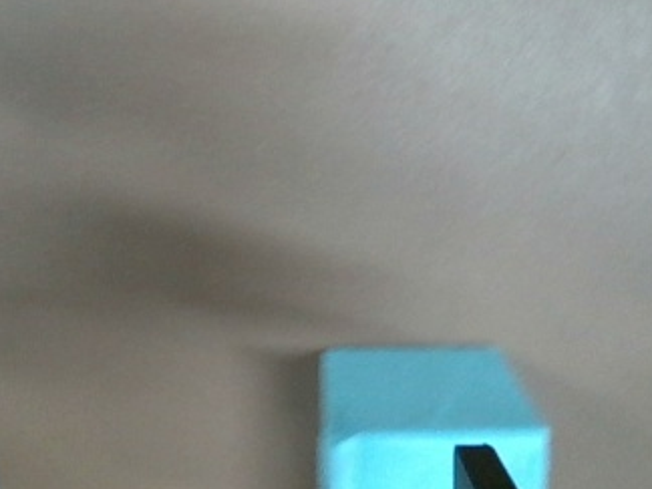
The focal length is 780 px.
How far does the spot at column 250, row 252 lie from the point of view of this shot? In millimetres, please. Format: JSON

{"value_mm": 256}

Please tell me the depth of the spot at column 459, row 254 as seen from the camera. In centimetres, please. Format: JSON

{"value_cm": 25.8}

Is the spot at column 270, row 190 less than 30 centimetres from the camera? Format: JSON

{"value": true}

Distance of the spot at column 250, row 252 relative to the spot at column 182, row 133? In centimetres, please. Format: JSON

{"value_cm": 4.5}

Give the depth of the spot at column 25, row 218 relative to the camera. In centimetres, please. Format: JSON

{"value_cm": 25.1}

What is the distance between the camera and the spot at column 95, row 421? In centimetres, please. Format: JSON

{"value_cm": 27.1}

